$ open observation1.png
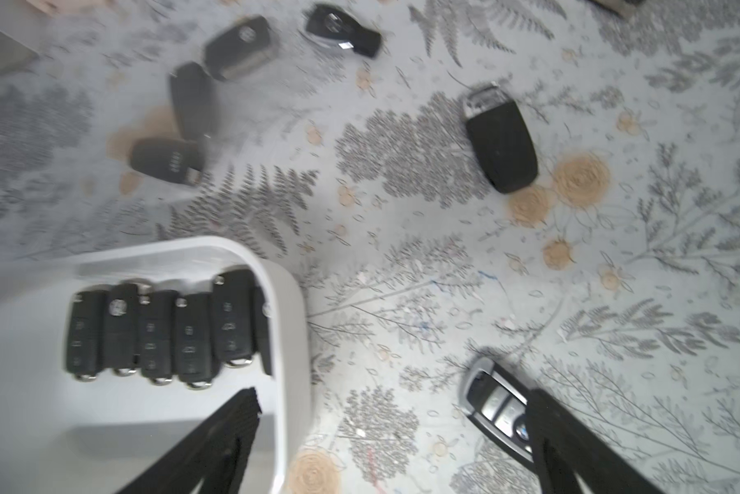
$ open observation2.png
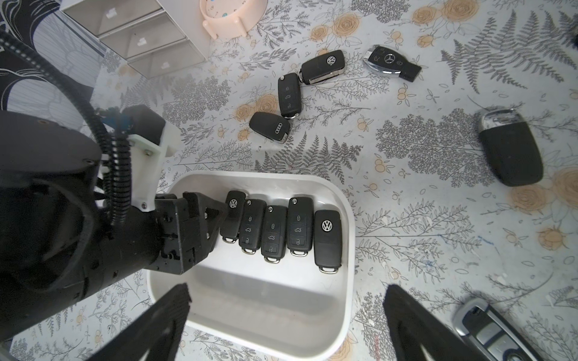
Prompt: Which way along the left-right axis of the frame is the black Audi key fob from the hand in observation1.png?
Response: Right.

